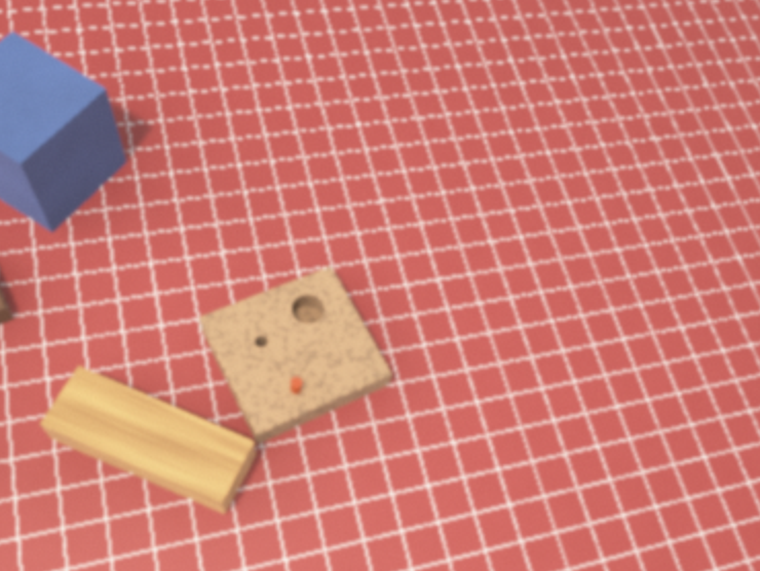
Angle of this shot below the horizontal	60°
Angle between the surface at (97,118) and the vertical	0°
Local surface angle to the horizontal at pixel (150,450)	0°
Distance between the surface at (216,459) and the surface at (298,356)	6 cm
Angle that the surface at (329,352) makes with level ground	0°
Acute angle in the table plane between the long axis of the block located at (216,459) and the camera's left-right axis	23°
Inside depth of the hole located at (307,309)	1 cm
